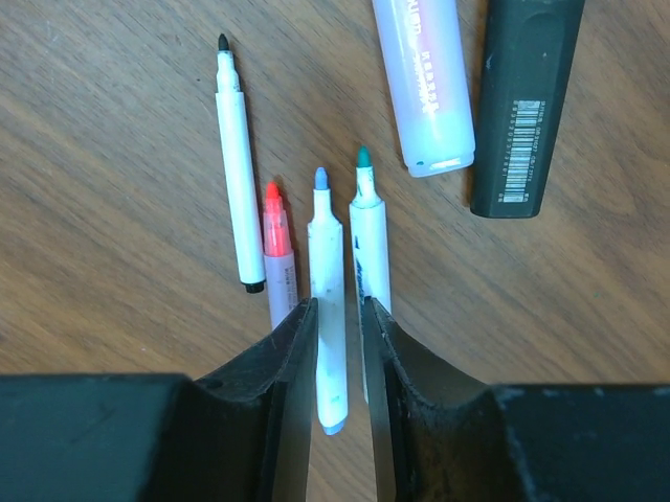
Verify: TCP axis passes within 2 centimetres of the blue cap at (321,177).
No
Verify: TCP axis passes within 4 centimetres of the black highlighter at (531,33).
No
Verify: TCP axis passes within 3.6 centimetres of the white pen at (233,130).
No
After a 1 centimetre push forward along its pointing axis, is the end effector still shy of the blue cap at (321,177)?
Yes
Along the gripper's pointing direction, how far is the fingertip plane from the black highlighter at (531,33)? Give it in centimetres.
4.2 centimetres from the fingertips.
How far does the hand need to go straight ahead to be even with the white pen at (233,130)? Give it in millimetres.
Roughly 37 millimetres ahead of the tips.
